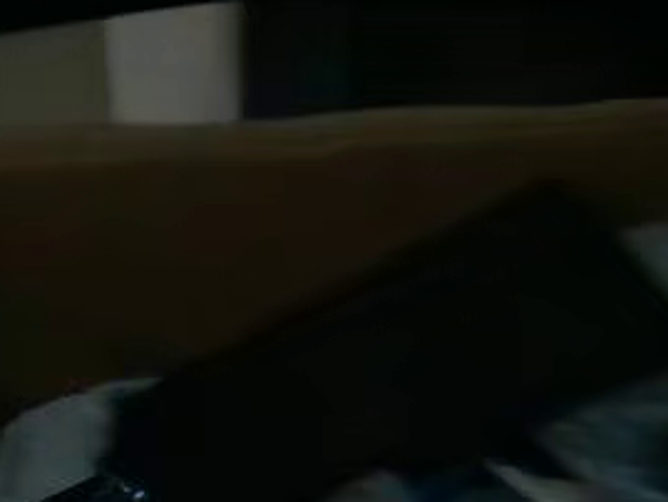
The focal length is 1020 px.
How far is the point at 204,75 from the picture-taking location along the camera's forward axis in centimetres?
80.3

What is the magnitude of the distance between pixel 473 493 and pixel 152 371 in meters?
0.18

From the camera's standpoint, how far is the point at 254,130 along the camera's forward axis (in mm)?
421

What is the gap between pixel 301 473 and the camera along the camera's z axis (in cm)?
36.2

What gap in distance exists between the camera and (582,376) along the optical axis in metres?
0.34

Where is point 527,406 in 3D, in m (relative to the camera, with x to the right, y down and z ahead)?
(0.066, 0.053, 0.343)

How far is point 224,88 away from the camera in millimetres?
803

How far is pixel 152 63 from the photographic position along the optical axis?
817mm

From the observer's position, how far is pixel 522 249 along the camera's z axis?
1.362ft

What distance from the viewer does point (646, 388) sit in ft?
1.11

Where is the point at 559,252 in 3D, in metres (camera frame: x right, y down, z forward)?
(0.088, 0.001, 0.401)

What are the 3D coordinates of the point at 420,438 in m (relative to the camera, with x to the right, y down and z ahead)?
(0.030, 0.065, 0.349)

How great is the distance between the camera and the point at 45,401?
1.548 ft
